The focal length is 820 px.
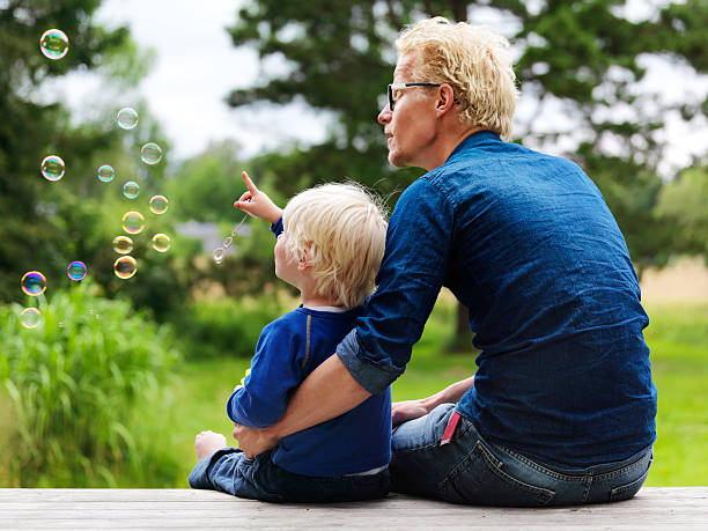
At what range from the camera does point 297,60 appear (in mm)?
11641

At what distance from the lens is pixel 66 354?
15.5 feet

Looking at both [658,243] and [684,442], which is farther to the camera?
[658,243]

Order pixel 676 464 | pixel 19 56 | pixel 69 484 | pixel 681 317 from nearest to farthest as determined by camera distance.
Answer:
pixel 69 484 → pixel 676 464 → pixel 19 56 → pixel 681 317

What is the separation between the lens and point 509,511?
176 centimetres

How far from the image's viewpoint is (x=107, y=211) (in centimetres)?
1550

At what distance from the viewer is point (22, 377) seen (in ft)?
14.7

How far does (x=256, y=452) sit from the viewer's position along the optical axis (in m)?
1.88

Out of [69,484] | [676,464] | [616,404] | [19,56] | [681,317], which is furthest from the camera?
[681,317]

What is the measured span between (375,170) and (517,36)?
8.41ft

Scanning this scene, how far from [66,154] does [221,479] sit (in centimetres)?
972

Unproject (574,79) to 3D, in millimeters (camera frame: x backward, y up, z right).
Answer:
(-10266, 2329, 2756)

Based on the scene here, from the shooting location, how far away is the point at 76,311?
5047 millimetres

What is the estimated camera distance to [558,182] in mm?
1773

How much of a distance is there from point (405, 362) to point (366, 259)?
0.80 feet

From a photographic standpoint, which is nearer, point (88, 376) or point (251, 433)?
point (251, 433)

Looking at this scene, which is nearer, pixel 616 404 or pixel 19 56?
pixel 616 404

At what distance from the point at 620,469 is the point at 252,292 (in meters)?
13.3

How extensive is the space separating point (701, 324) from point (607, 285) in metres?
14.9

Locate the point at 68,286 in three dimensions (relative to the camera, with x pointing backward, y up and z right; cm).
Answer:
(-1033, -26, -359)

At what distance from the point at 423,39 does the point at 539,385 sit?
0.87m

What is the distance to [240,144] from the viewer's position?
765 inches

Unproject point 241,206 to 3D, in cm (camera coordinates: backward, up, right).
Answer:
(-214, 15, -29)
